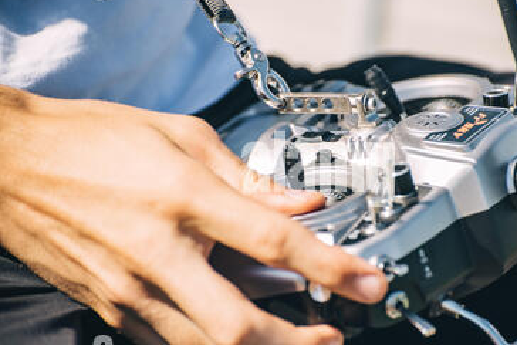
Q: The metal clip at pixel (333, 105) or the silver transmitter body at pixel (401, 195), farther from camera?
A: The metal clip
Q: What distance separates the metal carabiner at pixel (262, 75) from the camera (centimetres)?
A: 47.3 cm
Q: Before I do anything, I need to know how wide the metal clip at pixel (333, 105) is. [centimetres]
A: 0.9 cm
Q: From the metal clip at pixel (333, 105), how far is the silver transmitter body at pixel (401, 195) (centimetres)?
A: 7.6 cm
